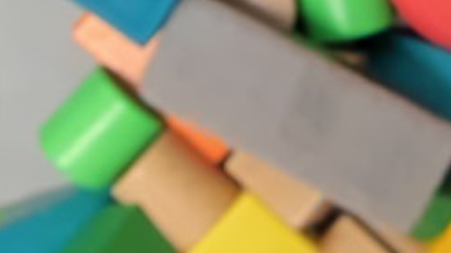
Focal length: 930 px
The answer for where the grey rectangular foam block @ column 303, row 109 is vertically in the image relative to the grey bin @ column 19, row 63 is down.
compared to the grey bin @ column 19, row 63, the yellow cube @ column 252, row 252 is more to the right in this shot.
direction to move the grey rectangular foam block @ column 303, row 109 to reach the grey bin @ column 19, row 63, left or right: left
